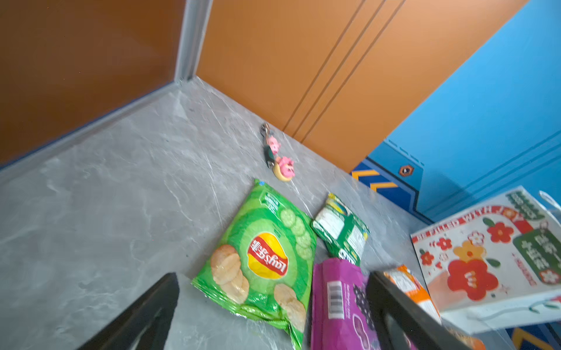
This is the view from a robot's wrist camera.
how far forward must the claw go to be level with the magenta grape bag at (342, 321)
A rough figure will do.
9 centimetres or so.

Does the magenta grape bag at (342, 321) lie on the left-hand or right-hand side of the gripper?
The magenta grape bag at (342, 321)? right.

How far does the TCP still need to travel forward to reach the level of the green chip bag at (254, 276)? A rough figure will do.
Roughly 14 centimetres ahead of the tips.

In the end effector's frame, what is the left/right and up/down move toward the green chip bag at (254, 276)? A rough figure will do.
In the gripper's frame, pointing the fingers straight at the green chip bag at (254, 276) calls for a shift of 3 centimetres to the left and 18 centimetres down.

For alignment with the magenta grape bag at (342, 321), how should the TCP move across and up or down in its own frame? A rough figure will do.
The in-plane displacement from the gripper axis to the magenta grape bag at (342, 321) amounts to 10 centimetres to the right and 21 centimetres down.

